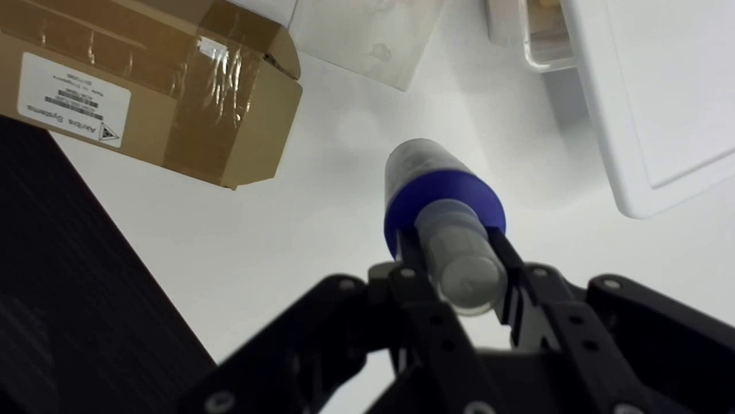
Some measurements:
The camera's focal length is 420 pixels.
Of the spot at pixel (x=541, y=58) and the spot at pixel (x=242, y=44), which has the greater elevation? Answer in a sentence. The one that's higher is the spot at pixel (x=541, y=58).
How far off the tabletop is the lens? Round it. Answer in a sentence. The lens's height over the tabletop is 0.42m.
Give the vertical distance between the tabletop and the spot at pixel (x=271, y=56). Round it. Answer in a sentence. The spot at pixel (x=271, y=56) is 0.06m above the tabletop.
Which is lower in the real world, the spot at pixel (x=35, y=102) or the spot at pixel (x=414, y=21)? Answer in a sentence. Of the spot at pixel (x=35, y=102) and the spot at pixel (x=414, y=21), the spot at pixel (x=414, y=21) is lower.
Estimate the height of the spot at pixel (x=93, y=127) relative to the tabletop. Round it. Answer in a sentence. Relative to the tabletop, the height of the spot at pixel (x=93, y=127) is 0.05m.
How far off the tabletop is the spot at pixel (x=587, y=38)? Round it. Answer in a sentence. The spot at pixel (x=587, y=38) is 0.13m above the tabletop.
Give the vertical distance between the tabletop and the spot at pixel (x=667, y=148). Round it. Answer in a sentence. The spot at pixel (x=667, y=148) is 0.13m above the tabletop.
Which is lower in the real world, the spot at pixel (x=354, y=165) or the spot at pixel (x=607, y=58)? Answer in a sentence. The one that's lower is the spot at pixel (x=354, y=165).
